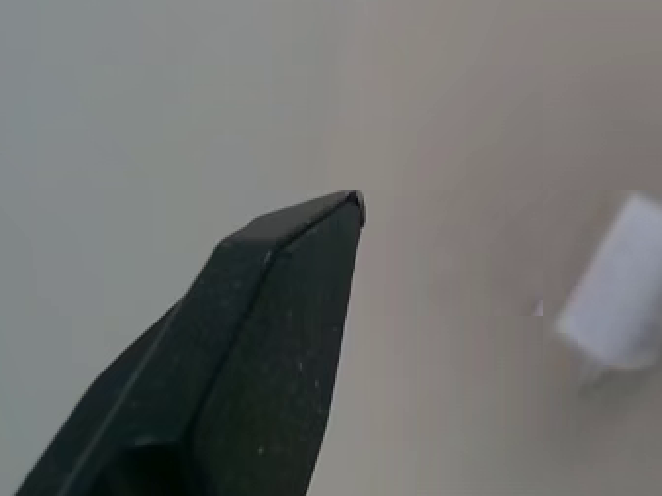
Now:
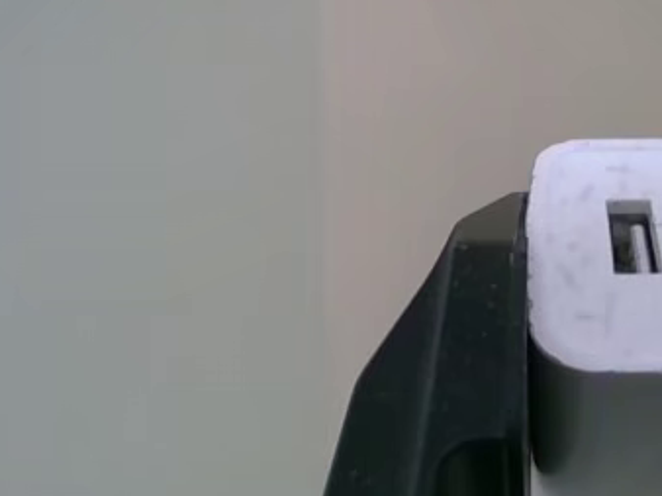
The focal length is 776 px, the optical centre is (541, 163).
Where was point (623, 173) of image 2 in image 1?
out of view
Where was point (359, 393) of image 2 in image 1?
on the gripper
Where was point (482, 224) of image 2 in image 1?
on the gripper
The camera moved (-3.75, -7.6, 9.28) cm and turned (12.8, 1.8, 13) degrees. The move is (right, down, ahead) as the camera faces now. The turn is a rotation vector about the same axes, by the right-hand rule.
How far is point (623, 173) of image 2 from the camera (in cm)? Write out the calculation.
Match in image 1: out of view, so can't triangulate
Depth ≈ 9.0 cm
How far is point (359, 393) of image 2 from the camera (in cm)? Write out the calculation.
Match in image 1: it moves with the camera, so can't triangulate
Depth ≈ 6.3 cm
